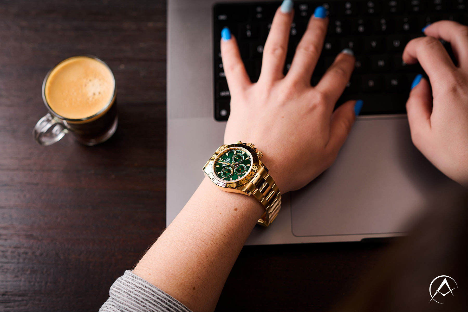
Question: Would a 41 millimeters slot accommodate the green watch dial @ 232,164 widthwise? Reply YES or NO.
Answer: YES.

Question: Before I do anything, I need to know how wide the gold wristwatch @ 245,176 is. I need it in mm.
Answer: Probably around 34 millimeters.

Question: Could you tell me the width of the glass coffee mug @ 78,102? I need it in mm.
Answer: About 67 millimeters.

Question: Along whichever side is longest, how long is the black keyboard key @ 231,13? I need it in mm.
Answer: Estimated 30 millimeters.

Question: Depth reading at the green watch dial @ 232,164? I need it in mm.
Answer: Approximately 258 millimeters.

